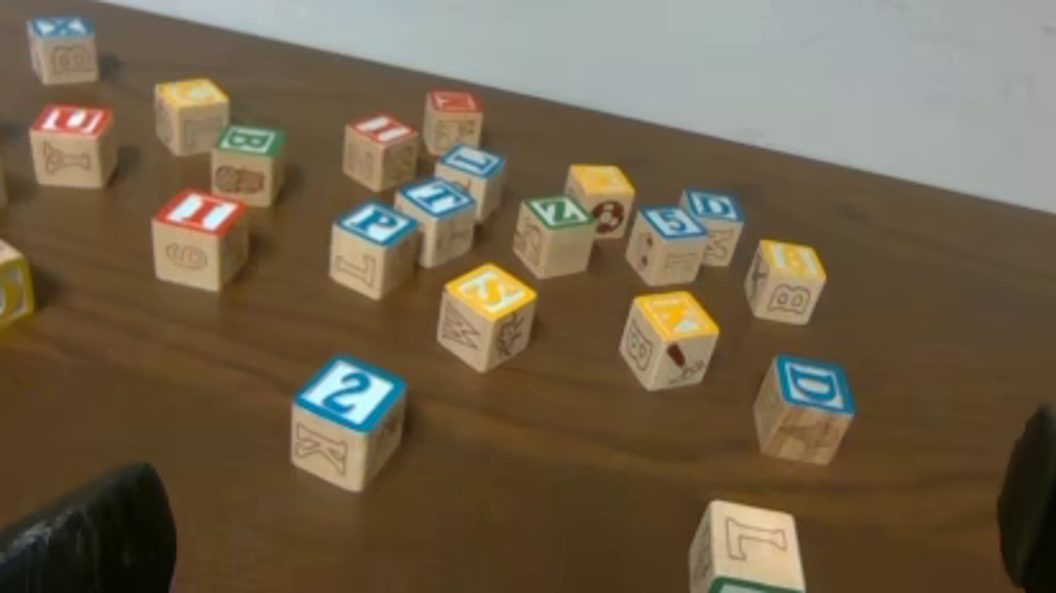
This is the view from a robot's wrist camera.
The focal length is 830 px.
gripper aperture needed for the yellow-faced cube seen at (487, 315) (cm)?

4.4 cm

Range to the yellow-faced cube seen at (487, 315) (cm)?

34.3 cm

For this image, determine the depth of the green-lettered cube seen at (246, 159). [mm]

413 mm

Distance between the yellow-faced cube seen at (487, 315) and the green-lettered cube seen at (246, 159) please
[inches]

6.4 in

